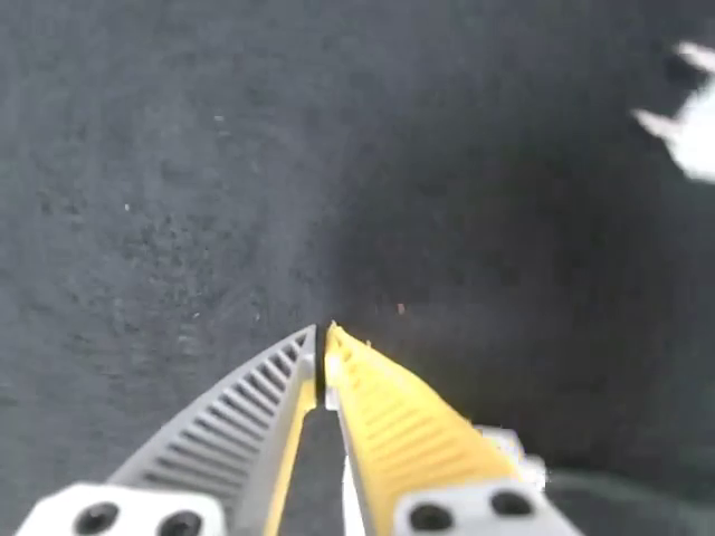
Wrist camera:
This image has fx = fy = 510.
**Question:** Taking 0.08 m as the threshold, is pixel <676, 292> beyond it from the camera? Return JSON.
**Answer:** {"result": true}

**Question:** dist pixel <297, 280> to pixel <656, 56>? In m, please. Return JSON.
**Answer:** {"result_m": 0.084}

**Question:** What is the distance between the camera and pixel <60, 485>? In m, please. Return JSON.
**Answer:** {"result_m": 0.161}

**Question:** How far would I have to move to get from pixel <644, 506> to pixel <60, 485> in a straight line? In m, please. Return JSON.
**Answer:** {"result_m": 0.183}

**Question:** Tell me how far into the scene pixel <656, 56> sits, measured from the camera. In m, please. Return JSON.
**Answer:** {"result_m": 0.092}

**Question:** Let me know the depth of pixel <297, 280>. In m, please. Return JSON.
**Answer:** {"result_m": 0.120}

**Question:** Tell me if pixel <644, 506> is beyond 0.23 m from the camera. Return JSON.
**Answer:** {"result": false}

